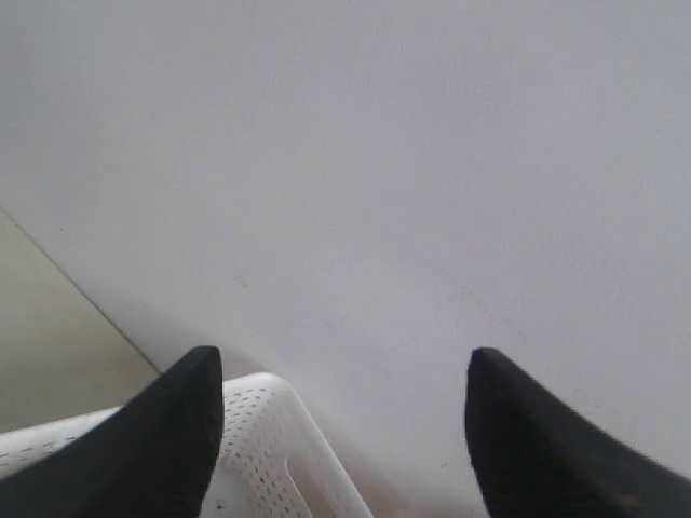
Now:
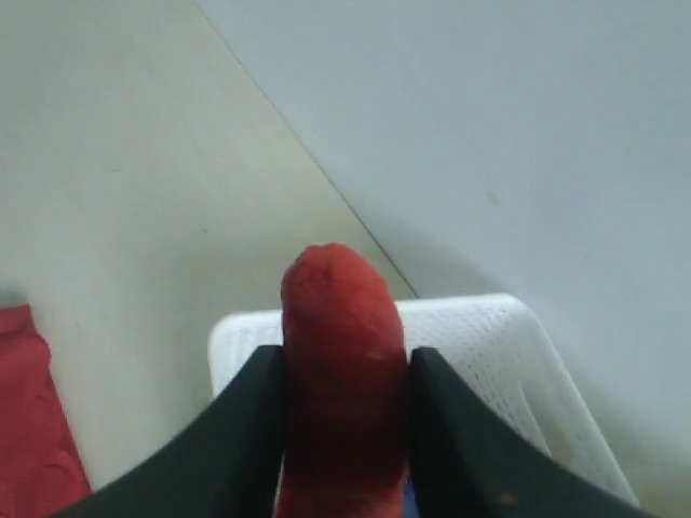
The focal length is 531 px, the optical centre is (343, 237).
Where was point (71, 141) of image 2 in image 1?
out of view
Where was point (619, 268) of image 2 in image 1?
[349, 327]
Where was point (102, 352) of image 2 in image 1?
out of view
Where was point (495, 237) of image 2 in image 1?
[245, 316]
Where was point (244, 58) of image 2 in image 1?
out of view
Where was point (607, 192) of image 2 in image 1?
[329, 261]
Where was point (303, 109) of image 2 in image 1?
[36, 206]
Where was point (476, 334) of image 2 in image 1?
[238, 418]
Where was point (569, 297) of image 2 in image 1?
[316, 362]
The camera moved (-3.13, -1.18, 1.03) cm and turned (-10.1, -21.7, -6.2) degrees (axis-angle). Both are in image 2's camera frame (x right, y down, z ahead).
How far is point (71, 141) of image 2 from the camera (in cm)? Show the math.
In image 1: out of view, so can't triangulate
Depth ≈ 44.6 cm
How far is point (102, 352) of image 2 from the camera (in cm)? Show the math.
In image 1: out of view, so can't triangulate
Depth ≈ 34.6 cm
